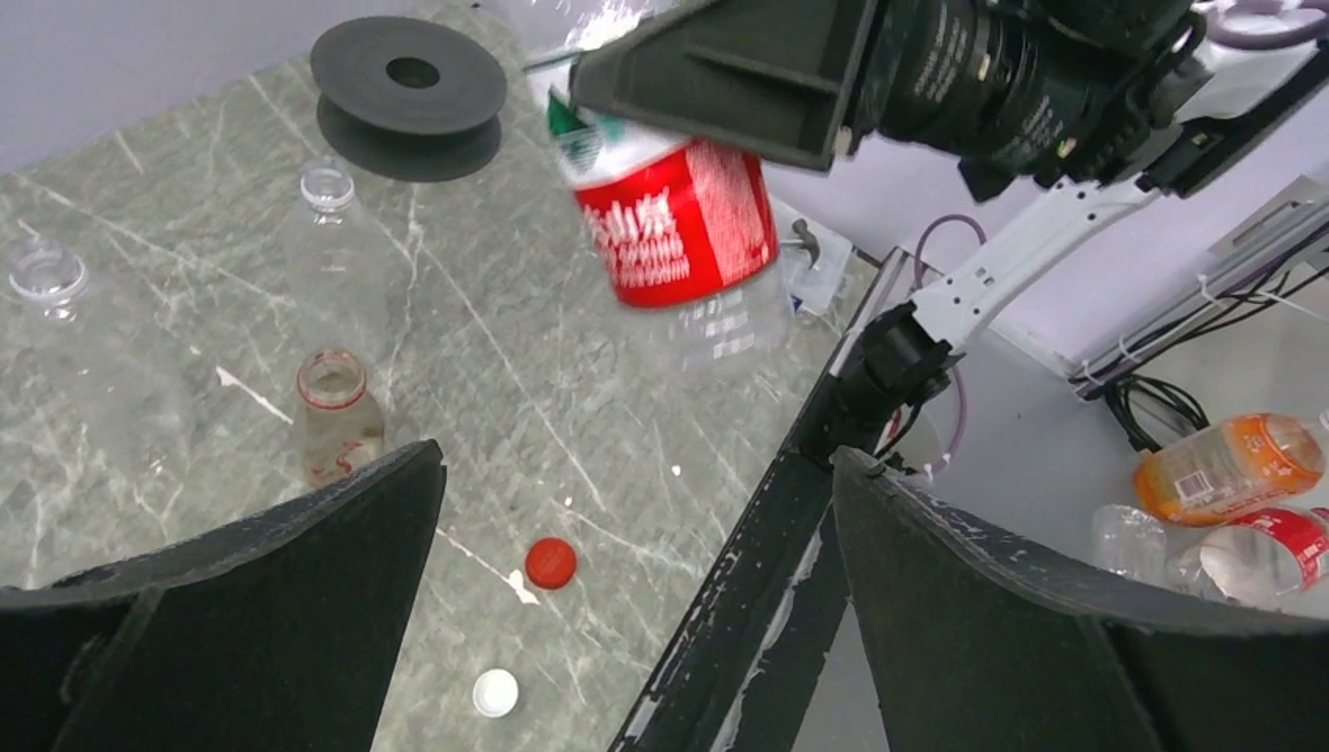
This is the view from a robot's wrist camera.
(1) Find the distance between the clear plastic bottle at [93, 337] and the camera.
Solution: Approximately 37.7 cm
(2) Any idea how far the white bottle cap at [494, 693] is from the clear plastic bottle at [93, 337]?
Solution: Approximately 33.1 cm
